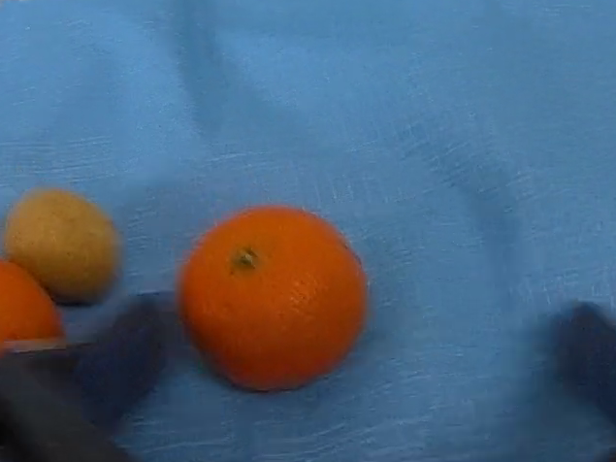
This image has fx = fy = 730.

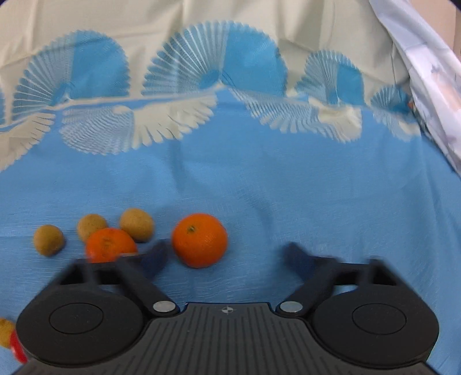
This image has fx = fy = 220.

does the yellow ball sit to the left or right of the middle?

left

